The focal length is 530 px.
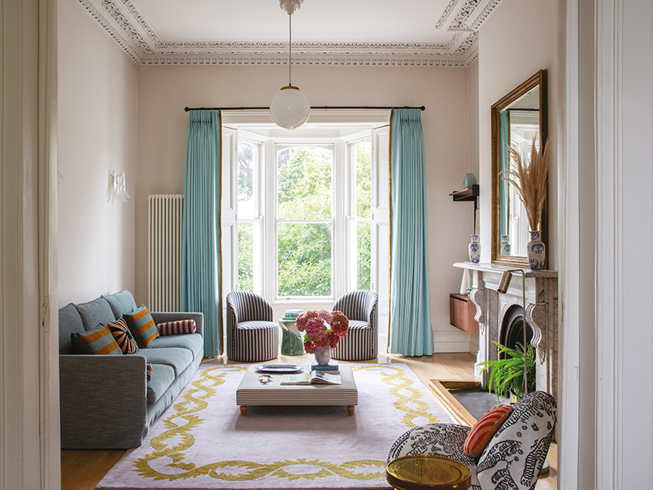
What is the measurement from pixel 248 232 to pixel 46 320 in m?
5.09

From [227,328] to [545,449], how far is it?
390 centimetres

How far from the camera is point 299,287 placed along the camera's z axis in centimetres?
690

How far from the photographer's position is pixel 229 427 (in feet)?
12.0

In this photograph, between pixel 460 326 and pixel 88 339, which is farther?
pixel 460 326

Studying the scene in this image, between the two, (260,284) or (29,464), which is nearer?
(29,464)

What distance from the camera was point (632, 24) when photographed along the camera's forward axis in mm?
1489

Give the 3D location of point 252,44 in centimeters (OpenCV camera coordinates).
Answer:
(-80, -216, 568)

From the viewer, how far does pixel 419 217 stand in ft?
19.2

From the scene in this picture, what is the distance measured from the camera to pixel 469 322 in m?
5.43

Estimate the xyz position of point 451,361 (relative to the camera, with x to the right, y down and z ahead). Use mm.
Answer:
(1337, 1248, 5649)

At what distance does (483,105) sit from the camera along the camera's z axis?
4829 mm

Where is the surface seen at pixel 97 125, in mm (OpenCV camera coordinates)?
(-2064, -1073, 4732)

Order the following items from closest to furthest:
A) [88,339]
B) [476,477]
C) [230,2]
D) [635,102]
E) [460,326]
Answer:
[635,102] → [476,477] → [88,339] → [230,2] → [460,326]

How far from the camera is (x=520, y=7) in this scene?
158 inches

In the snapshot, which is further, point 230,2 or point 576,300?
point 230,2

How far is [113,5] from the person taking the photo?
465cm

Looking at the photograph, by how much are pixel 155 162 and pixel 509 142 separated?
379cm

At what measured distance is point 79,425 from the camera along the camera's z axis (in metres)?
3.21

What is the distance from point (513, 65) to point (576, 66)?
2795 millimetres

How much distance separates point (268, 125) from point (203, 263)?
1746mm

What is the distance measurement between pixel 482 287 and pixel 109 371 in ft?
9.95

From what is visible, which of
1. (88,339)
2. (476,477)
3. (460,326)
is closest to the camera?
(476,477)
